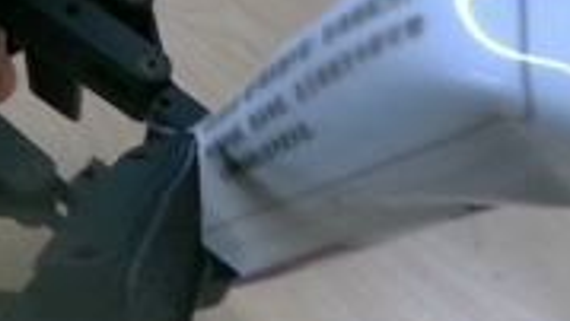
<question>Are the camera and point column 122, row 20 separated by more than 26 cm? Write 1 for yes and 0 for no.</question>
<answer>0</answer>
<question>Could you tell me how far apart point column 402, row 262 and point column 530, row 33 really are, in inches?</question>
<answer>about 7.4 in</answer>
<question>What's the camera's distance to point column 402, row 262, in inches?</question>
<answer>about 9.6 in</answer>
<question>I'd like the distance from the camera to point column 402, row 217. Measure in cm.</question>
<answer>about 11.6 cm</answer>
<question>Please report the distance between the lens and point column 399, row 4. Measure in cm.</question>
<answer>about 7.1 cm</answer>
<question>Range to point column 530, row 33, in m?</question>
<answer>about 0.064 m</answer>
